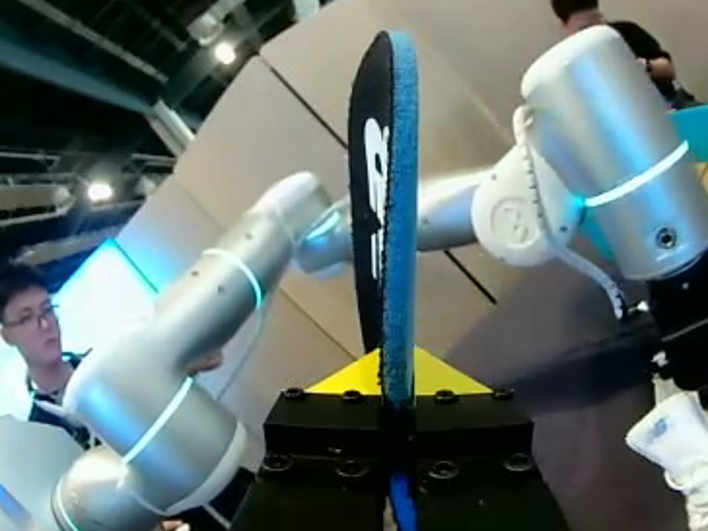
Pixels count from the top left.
Would the point at <90, 22> be farther from the viewpoint than the point at <107, 197>? Answer yes or no.
No.
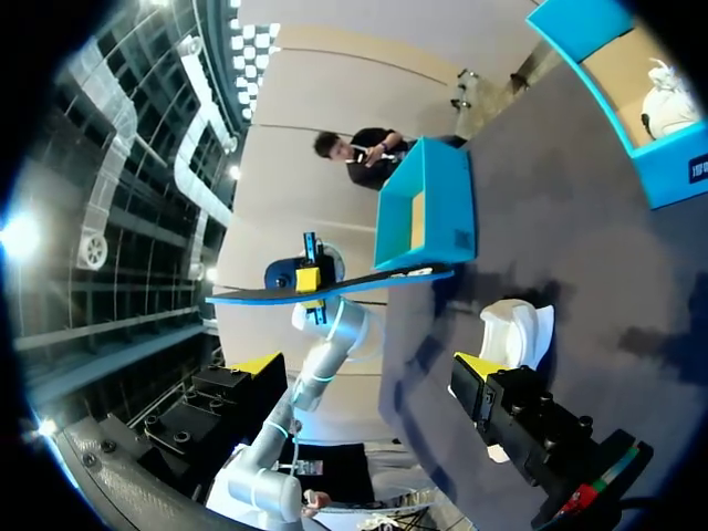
Would the point at <314, 450> be farther from the viewpoint than the point at <353, 202>? Answer yes or no.
No.
